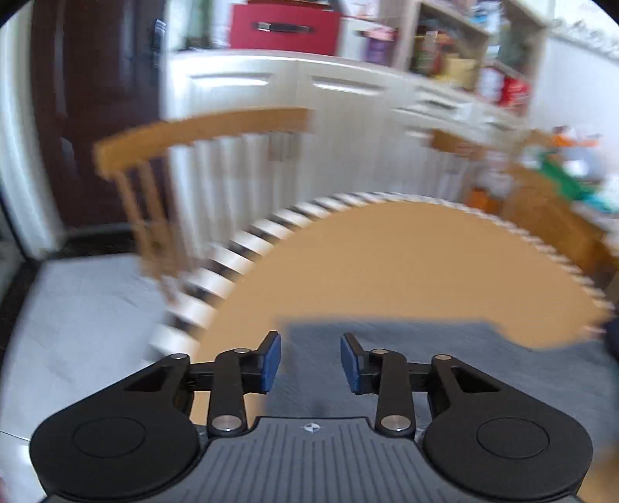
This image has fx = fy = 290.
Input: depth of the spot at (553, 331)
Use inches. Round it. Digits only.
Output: 13
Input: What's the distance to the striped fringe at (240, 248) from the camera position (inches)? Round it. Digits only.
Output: 14
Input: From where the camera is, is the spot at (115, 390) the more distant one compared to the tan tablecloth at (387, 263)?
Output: no
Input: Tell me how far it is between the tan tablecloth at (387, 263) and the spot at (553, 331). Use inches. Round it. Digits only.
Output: 12
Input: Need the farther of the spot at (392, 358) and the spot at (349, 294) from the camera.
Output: spot at (349, 294)
